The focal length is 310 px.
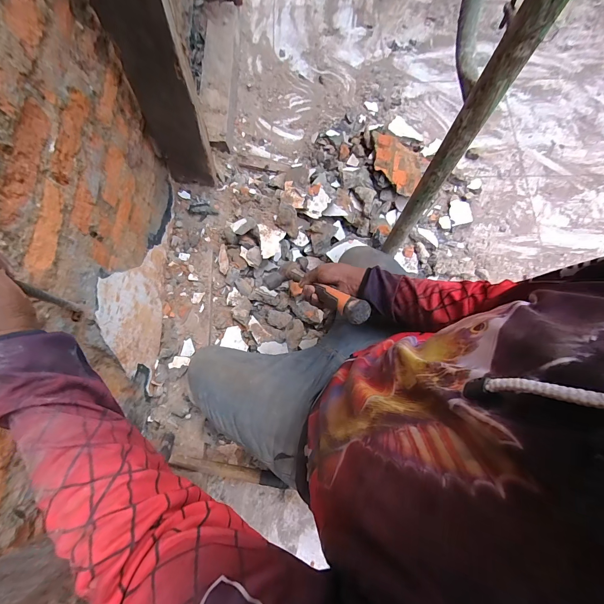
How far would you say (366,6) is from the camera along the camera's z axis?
1.249 m

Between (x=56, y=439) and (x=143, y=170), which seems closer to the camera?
(x=56, y=439)

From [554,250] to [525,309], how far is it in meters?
0.917

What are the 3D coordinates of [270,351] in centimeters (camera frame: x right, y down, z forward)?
(-8.4, 12.7, 77.1)

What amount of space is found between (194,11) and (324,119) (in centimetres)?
55.1

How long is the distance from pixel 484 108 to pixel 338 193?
0.467 m

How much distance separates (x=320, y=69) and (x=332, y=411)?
1219 millimetres

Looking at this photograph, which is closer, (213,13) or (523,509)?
(523,509)

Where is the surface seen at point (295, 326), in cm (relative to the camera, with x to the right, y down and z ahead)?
(-2.1, 6.8, 82.5)

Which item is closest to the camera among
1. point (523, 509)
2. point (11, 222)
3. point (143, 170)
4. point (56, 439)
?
point (523, 509)

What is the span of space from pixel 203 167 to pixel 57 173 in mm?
410

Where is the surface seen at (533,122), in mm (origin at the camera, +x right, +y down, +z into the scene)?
(742, -576, 1125)

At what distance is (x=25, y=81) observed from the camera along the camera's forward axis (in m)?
0.405

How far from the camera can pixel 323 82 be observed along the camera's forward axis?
113.6 cm

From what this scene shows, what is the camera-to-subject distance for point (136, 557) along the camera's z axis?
21.4cm

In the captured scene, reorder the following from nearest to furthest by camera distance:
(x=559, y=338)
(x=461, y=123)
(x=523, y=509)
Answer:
(x=523, y=509), (x=559, y=338), (x=461, y=123)

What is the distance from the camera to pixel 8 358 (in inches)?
9.17

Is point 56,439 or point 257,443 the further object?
point 257,443

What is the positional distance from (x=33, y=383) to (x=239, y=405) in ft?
1.182

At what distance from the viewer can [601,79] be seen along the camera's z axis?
1.194 metres

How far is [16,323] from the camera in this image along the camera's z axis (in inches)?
9.73

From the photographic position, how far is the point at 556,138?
3.590 feet

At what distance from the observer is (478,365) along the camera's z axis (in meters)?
0.232
